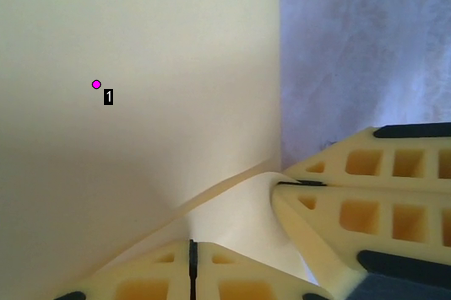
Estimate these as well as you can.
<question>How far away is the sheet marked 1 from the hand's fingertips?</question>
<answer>around 55 millimeters</answer>
